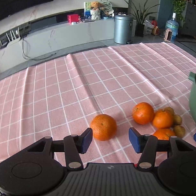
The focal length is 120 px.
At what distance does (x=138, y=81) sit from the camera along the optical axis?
319mm

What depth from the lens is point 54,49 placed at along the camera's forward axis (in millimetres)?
1413

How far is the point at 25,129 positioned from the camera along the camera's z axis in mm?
227

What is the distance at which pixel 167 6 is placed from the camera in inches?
64.31

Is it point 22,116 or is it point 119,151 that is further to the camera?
point 22,116

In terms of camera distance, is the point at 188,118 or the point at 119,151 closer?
the point at 119,151

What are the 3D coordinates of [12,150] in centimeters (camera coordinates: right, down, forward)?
(-18.6, 10.9, 19.1)

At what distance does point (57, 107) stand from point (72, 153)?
21.0 cm

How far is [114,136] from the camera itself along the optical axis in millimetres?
212

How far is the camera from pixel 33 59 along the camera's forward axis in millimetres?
1335

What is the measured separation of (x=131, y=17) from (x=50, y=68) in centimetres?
139.6

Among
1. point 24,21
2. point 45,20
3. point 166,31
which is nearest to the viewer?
point 24,21

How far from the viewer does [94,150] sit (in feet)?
0.641

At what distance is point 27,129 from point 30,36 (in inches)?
56.88

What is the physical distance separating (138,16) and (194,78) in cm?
193.8

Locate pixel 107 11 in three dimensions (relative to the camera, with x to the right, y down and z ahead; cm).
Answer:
(11.0, -127.4, 144.4)

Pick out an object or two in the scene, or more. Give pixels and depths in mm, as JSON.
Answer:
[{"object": "cloth", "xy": [93, 74], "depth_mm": 347}, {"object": "lone orange", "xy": [103, 127], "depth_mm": 195}, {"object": "grey bin", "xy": [123, 28], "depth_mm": 1333}]

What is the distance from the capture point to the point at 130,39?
1484 mm
